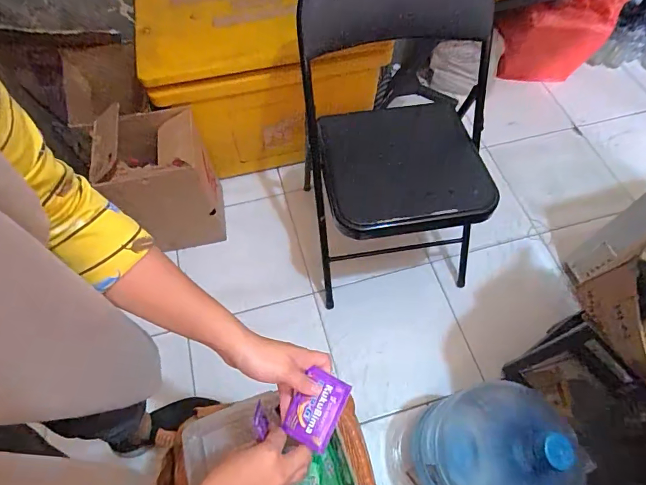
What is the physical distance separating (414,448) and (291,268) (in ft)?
2.079

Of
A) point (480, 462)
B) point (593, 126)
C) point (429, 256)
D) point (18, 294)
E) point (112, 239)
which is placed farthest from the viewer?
point (593, 126)

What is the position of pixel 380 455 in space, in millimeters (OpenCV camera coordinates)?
(151, 561, 1056)

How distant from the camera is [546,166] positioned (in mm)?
1483

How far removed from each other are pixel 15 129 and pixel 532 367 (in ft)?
4.221

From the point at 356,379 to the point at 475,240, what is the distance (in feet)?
2.022

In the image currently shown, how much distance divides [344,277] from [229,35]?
2.640 ft

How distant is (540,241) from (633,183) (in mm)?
414

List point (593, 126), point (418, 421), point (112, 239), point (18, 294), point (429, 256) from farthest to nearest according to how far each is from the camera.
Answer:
point (593, 126)
point (429, 256)
point (418, 421)
point (112, 239)
point (18, 294)

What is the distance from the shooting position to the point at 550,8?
51.35 inches

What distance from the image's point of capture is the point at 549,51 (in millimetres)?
1467

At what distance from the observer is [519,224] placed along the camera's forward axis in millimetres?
1390

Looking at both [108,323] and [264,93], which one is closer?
[108,323]

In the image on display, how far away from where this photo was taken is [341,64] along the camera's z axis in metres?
1.135

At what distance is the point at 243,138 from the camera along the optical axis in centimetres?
129.9

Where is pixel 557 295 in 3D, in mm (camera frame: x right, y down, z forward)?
(736, 167, 1259)

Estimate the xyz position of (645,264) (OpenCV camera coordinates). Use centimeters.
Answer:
(48.4, 3.3, 60.2)

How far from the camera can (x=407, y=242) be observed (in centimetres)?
114.4

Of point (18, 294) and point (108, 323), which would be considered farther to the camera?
point (108, 323)

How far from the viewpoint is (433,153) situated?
1.020 meters

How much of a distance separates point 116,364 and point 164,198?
717 millimetres

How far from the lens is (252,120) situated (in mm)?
1249

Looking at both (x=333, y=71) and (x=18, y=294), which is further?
(x=333, y=71)
